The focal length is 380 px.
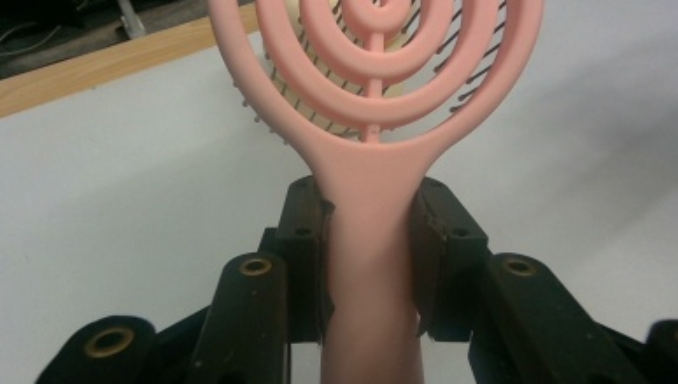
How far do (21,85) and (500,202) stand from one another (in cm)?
43.4

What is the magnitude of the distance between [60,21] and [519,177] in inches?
67.66

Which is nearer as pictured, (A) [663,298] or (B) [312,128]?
(B) [312,128]

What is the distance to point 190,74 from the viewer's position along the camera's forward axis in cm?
33.2

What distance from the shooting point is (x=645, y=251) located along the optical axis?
22.7cm

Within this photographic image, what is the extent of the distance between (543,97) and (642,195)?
0.106 metres

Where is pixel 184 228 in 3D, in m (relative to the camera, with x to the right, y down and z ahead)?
(-0.096, 0.023, 0.233)

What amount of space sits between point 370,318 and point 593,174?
253 mm

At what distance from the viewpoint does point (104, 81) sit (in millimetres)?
355

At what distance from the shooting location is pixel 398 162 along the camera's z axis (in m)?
0.079

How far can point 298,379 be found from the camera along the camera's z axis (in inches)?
7.12

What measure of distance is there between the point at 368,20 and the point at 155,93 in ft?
0.963

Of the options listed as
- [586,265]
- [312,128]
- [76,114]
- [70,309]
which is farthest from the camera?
[76,114]

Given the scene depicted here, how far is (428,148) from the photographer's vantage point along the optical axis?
3.18 inches

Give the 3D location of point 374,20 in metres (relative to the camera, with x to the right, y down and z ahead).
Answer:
(0.007, -0.034, 0.075)

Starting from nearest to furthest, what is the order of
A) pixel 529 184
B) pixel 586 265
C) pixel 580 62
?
pixel 586 265
pixel 529 184
pixel 580 62

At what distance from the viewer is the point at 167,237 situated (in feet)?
0.751

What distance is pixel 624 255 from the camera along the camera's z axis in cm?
22.5

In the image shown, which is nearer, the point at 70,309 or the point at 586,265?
the point at 70,309

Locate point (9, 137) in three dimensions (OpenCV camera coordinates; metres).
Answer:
(-0.251, -0.041, 0.282)

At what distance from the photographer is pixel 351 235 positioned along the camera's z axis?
0.079 m

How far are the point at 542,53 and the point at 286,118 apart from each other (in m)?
0.363

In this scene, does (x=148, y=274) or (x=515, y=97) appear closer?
(x=148, y=274)
